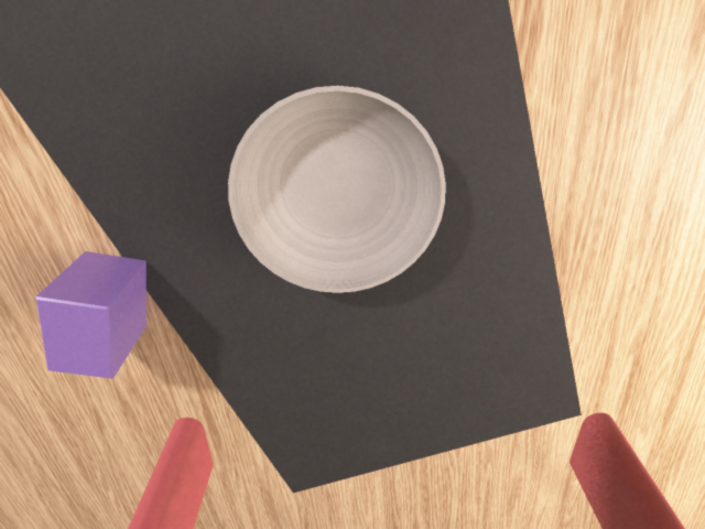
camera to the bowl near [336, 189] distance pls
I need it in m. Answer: About 0.331 m
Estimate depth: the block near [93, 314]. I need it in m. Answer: About 0.301 m
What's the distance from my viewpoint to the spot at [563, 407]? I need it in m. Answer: About 0.456 m
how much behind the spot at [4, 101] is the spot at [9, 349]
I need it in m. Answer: About 0.101 m
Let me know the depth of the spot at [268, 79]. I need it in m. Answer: About 0.297 m
